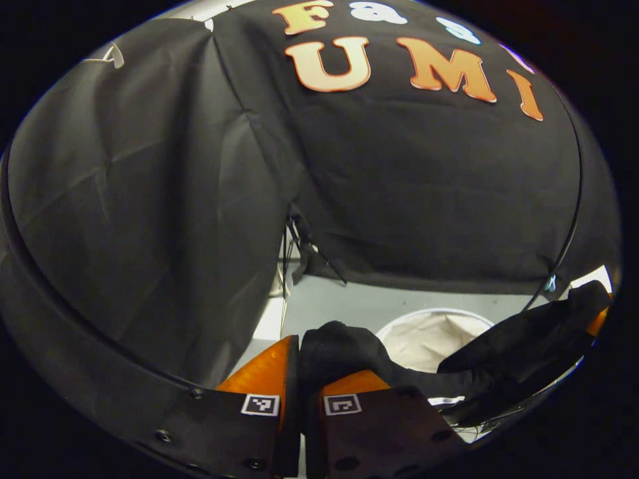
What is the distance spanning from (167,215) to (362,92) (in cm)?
77.2

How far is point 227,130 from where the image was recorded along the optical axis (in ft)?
2.165

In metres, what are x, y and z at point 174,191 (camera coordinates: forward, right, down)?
(0.512, -0.430, -0.167)

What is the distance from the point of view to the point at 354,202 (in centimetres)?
82.5

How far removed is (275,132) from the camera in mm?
745

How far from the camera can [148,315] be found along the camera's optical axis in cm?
41.6

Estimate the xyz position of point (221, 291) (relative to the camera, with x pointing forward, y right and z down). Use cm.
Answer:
(69.9, -35.7, 21.6)

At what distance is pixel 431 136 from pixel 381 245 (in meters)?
0.557

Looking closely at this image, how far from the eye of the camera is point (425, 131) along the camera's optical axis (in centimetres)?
57.2

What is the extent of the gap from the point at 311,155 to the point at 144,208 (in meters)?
0.621

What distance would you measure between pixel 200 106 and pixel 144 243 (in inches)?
22.32

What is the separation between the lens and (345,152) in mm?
716

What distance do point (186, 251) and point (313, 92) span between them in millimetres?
767

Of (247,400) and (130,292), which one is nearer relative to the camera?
(247,400)

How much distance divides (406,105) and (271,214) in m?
0.705

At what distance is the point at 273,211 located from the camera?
2.784ft

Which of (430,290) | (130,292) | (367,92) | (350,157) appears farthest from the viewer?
(430,290)

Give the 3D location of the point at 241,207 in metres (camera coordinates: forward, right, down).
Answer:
(0.757, -0.294, -0.140)

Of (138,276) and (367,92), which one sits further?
(367,92)

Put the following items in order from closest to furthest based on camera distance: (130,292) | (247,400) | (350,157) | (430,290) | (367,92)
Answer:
(247,400)
(130,292)
(367,92)
(350,157)
(430,290)

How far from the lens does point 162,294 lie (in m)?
0.478

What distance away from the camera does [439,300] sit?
936 millimetres

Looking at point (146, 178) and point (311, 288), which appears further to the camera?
point (311, 288)
